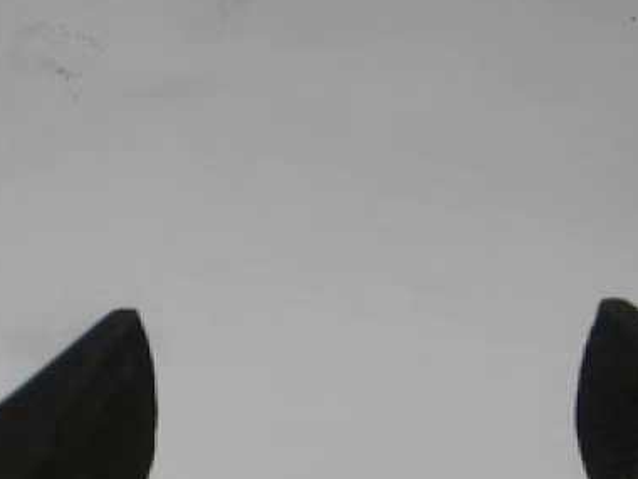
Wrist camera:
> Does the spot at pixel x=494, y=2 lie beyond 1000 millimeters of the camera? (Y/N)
N
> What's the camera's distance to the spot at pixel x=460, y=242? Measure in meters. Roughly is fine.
It's 0.38 meters away.
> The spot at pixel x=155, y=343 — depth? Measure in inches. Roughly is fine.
Maybe 14 inches.
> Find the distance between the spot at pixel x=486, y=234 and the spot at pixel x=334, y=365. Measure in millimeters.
It's about 98 millimeters.
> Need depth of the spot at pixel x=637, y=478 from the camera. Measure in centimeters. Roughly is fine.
Depth: 10 centimeters.
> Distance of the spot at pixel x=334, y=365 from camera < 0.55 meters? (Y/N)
Y
